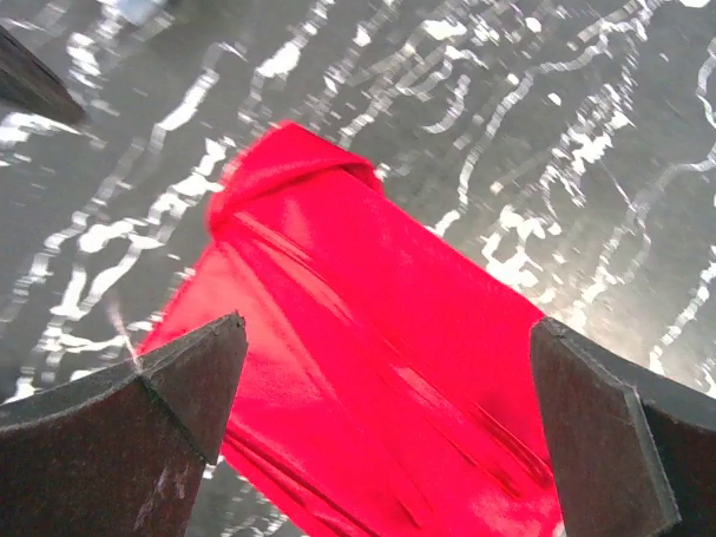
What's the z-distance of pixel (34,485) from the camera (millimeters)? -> Approx. 70 mm.
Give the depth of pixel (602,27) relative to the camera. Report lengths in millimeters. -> Approx. 279 mm.
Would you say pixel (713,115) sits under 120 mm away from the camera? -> No.
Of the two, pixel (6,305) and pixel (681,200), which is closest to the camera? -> Pixel (681,200).
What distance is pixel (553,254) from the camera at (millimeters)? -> Approx. 265 mm.
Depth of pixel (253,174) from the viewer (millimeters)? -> Approx. 287 mm.
